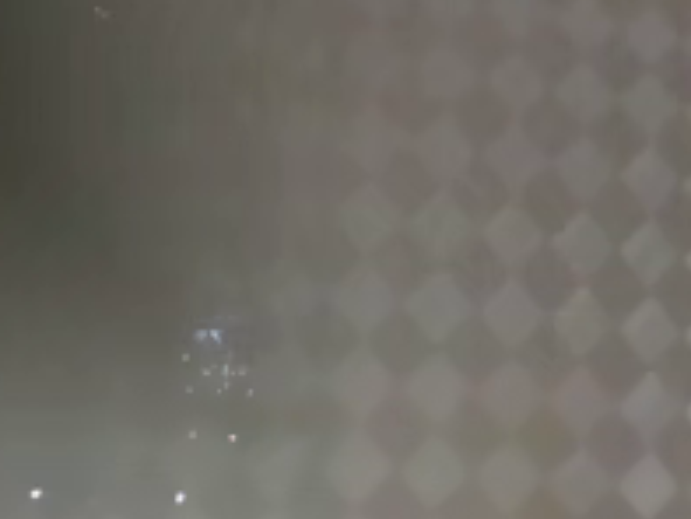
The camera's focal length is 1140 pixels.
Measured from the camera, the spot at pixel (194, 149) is 23.6 cm away.
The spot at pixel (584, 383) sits 26.6 cm from the camera.
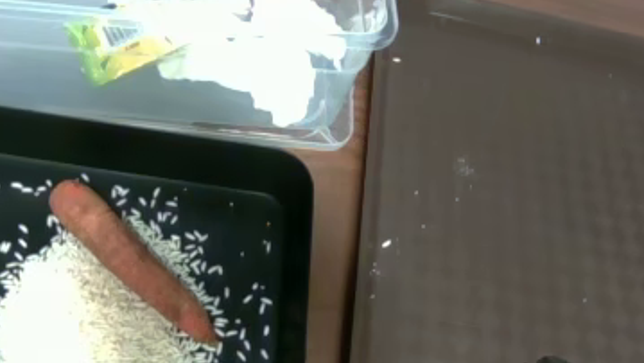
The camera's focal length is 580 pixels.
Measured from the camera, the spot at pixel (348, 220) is 38.5 cm away.
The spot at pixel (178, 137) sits 33.9 cm from the camera.
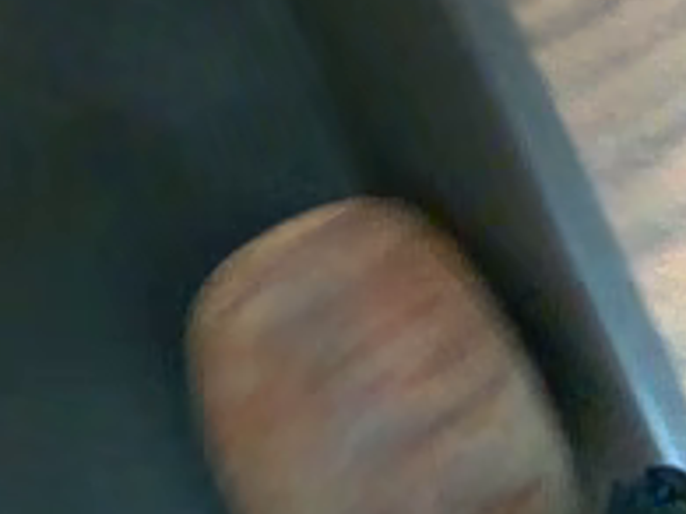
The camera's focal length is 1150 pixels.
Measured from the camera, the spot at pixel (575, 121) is 12.1 cm away.
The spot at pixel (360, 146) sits 11.3 cm from the camera.
